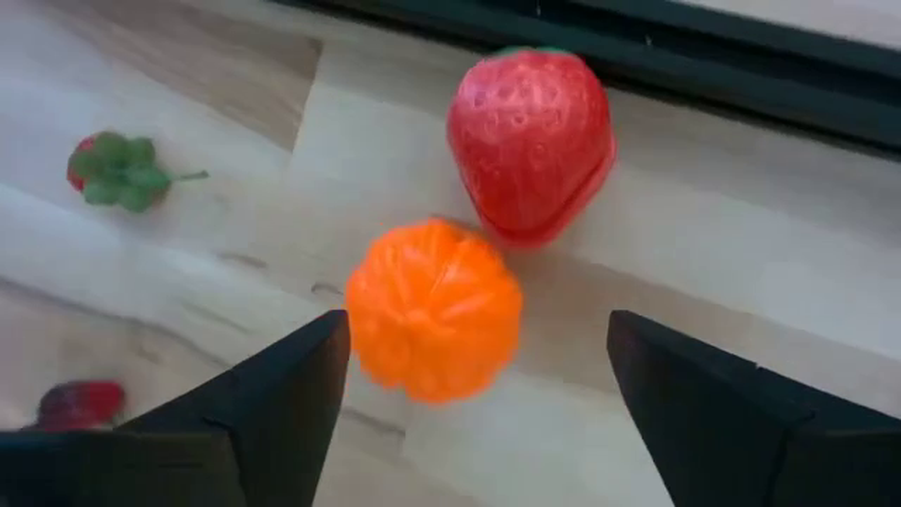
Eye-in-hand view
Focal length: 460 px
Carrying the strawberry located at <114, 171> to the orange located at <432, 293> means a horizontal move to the right in the frame.
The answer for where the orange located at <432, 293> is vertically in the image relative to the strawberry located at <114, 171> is down.
